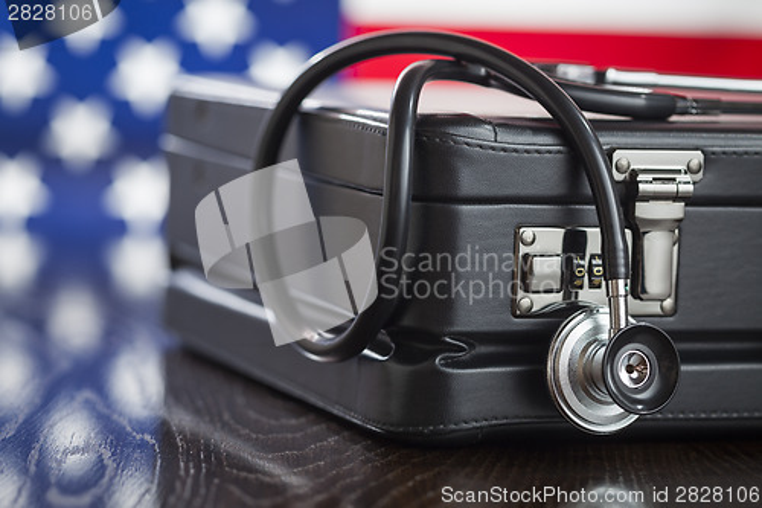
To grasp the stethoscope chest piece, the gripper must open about 1.8 in.
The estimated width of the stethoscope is 5.9 in.
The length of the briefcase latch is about 2.1 in.
